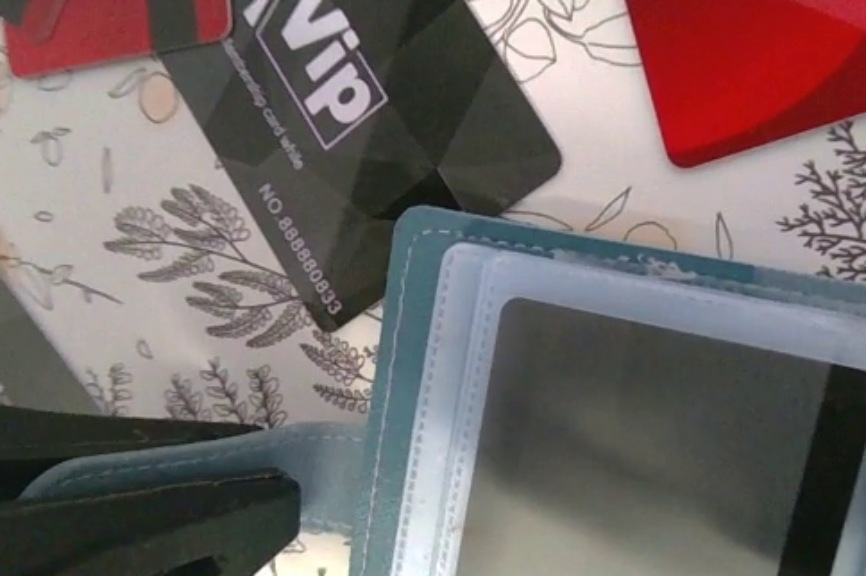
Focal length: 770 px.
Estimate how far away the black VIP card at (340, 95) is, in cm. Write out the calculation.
True size ≈ 5.3 cm
Endpoints: (226, 169), (471, 13)
Apparent size = √((471 − 226)² + (169 − 13)²) = 290 px
Distance from the camera = focal length × true size / apparent size = 770 × 5.3 / 290 = 14.1 cm
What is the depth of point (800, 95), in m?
0.111
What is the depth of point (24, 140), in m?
0.157
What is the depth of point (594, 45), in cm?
12.0
